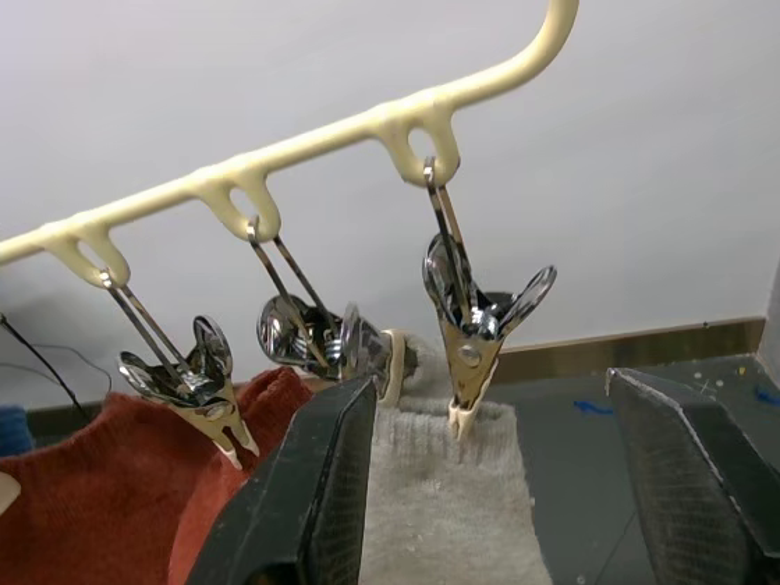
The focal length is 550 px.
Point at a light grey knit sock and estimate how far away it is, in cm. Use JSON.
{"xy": [471, 556], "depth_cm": 19.7}
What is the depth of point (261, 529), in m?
0.06
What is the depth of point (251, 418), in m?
0.19
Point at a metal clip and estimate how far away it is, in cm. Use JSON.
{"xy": [192, 386], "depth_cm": 16.8}
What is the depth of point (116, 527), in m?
0.20
